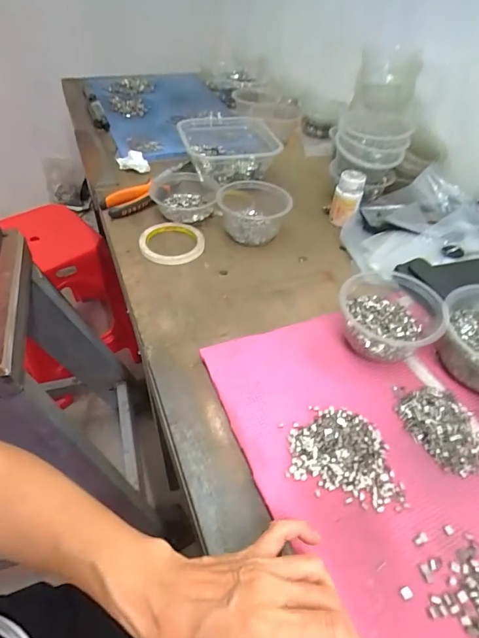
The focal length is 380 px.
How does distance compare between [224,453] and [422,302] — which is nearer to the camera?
[224,453]

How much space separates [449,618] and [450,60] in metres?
0.79

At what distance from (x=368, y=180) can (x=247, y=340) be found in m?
0.38

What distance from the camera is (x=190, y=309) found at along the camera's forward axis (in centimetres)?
50.6

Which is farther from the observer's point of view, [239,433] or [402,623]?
[239,433]

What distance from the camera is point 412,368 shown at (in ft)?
1.44

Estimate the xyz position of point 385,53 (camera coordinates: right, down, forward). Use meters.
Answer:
(0.263, -0.481, 0.688)

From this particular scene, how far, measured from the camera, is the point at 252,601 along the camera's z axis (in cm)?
22.7

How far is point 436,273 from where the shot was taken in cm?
56.6

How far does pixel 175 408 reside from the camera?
0.40 metres

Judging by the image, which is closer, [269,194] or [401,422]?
[401,422]

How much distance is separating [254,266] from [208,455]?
0.946ft

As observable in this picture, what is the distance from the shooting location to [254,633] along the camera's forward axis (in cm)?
21.7

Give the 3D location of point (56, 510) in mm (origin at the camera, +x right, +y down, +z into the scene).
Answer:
(-141, 148, 293)

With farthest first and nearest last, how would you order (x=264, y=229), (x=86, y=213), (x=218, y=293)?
(x=86, y=213) > (x=264, y=229) > (x=218, y=293)

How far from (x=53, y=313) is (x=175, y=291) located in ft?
1.32

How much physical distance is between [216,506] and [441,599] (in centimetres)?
18.7

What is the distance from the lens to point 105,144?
0.81 metres

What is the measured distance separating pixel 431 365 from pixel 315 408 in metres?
0.16

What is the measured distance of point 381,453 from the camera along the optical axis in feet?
1.19

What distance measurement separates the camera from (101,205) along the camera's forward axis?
2.124 ft

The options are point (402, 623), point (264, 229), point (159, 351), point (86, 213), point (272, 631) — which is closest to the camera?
point (272, 631)

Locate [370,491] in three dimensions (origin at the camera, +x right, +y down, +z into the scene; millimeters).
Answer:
(117, 155, 340)
